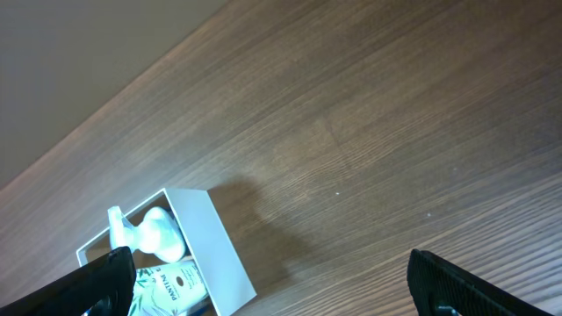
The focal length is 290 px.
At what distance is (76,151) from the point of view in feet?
1.980

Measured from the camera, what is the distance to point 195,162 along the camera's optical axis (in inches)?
19.60

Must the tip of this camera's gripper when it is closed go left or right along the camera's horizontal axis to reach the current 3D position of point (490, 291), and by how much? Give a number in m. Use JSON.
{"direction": "right", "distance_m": 0.049}

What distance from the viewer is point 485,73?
370 millimetres

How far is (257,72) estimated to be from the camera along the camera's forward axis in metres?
0.483

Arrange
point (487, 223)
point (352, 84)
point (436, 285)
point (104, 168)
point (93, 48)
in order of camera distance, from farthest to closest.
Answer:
point (104, 168) → point (93, 48) → point (352, 84) → point (487, 223) → point (436, 285)

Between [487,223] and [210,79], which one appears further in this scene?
[210,79]

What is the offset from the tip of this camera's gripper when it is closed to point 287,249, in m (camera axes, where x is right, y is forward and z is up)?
(0.014, 0.327, -0.103)

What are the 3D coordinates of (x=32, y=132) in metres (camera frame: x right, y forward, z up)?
(-0.495, 0.569, 0.050)

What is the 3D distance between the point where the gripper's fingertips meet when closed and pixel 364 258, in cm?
32.9

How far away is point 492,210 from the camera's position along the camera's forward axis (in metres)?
0.346

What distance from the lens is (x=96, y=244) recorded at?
427 millimetres

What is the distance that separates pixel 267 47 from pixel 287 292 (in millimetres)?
391

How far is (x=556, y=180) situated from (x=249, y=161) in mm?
394

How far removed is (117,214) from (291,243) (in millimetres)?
234

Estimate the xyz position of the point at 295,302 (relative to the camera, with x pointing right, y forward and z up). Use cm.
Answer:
(2.4, 40.7, -20.9)

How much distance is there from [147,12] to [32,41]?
0.174 m

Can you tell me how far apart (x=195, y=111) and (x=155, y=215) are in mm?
211

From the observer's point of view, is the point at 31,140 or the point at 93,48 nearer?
the point at 93,48

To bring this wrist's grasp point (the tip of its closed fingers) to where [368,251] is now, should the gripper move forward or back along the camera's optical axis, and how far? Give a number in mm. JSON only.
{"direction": "forward", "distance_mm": 290}

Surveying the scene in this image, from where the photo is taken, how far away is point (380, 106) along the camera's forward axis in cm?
40.8

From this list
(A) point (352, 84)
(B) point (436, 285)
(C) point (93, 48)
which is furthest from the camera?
(C) point (93, 48)

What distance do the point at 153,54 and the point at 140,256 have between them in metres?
0.379

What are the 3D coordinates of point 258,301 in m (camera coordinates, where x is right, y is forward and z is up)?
(-0.030, 0.424, -0.216)

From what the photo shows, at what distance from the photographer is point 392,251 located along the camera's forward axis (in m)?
0.375

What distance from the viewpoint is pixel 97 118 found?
0.597 meters
